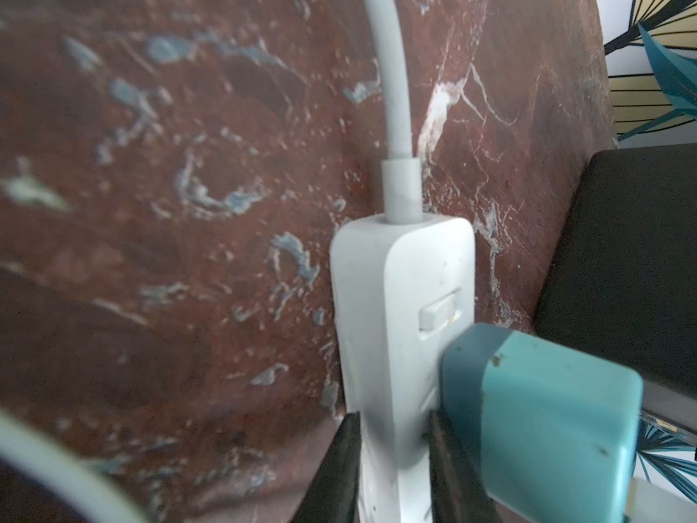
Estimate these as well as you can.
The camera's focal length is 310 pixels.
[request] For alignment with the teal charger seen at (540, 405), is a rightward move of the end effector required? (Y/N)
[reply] Y
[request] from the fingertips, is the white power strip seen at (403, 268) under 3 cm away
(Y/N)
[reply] N
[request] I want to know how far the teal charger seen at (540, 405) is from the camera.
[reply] 7.5 cm from the camera.
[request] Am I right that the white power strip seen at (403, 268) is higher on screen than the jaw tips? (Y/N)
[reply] Y.
